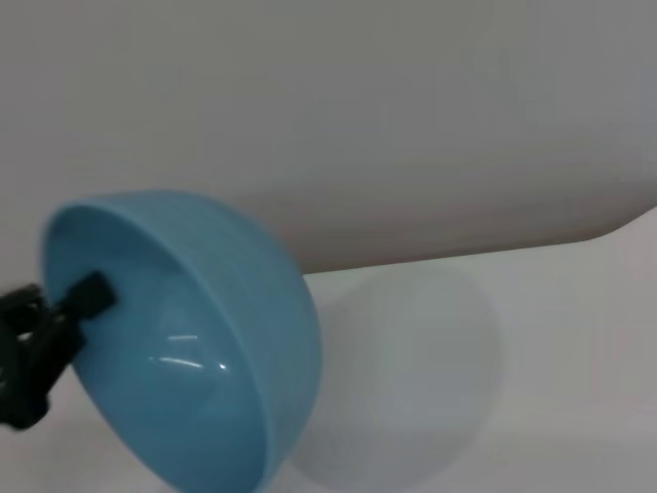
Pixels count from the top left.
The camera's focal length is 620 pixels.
Q: Is the point at (x=350, y=60) nearer than 600 millimetres to the camera or not?
A. Yes B. No
A: A
Q: depth from camera for the point at (x=291, y=256)
A. 1788 millimetres B. 962 millimetres C. 518 millimetres
A: C
Q: Depth estimate for the point at (x=78, y=383), please.
A. 169 millimetres B. 558 millimetres C. 307 millimetres
A: B
Q: How far into the scene is the point at (x=513, y=281), counting from the camera?
A. 827 millimetres B. 383 millimetres
A: B
Q: Distance of the point at (x=287, y=224) from the lens?
A. 915 millimetres B. 131 millimetres C. 479 millimetres D. 250 millimetres
A: C
Q: camera to the point at (x=419, y=379) distance pls
A. 376 millimetres B. 236 millimetres
A: A
Q: Could you estimate how far the point at (x=53, y=120) is from the camera?
A. 206 millimetres B. 432 millimetres
A: B
Q: distance from the point at (x=350, y=60) to the point at (x=287, y=224)?
A. 93 millimetres B. 172 millimetres
A: B
